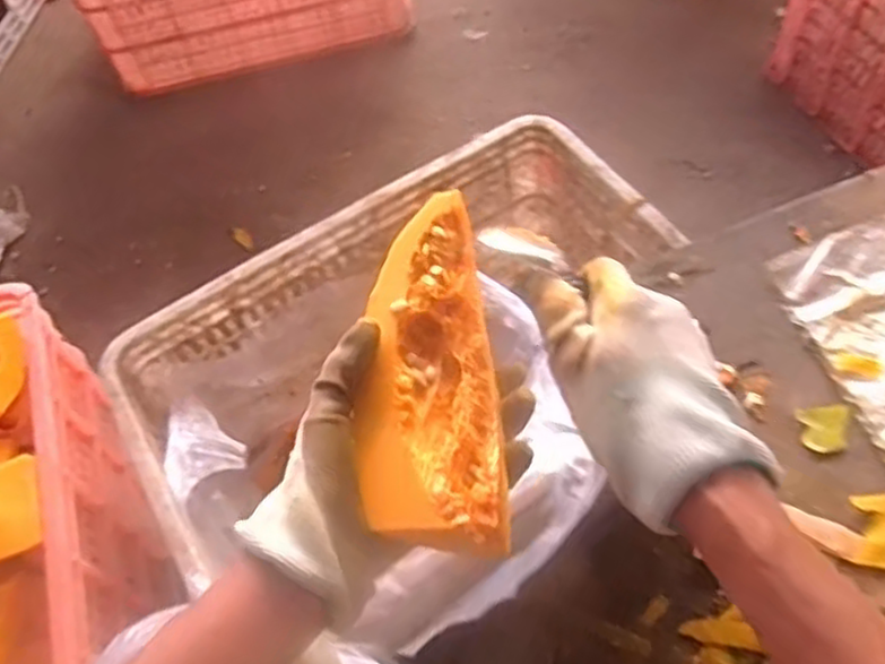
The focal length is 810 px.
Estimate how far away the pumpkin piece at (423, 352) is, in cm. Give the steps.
Opposite edges: (433, 194), (471, 553)
True span: about 20.4 cm
Span in the image = sqrt((471 - 433)^2 + (553 - 194)^2) = 361 px
Depth = focal length * true span / span in the image = 810 * 20.4 / 361 = 45.8 cm
